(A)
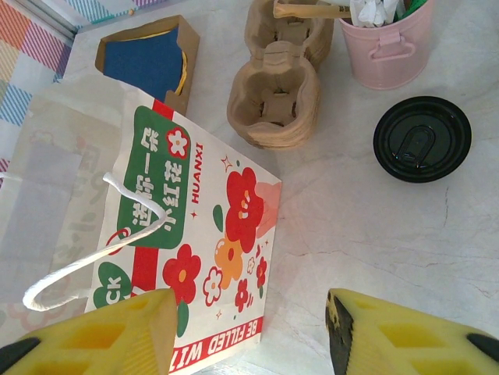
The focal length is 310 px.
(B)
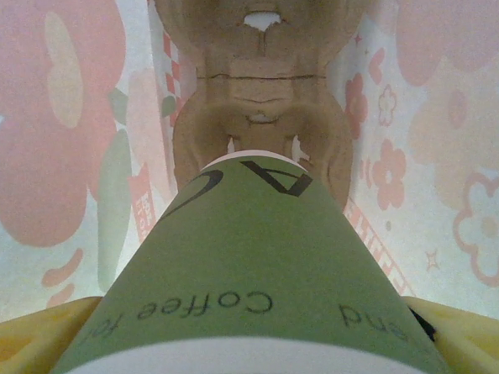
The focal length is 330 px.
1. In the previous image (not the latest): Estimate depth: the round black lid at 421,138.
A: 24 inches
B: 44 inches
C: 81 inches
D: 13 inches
D: 13 inches
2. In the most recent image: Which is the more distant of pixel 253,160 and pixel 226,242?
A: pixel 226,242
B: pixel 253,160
B: pixel 253,160
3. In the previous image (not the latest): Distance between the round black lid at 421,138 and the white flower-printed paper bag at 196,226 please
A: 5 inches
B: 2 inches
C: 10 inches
C: 10 inches
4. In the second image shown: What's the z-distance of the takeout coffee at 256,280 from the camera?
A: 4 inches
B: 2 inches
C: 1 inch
B: 2 inches
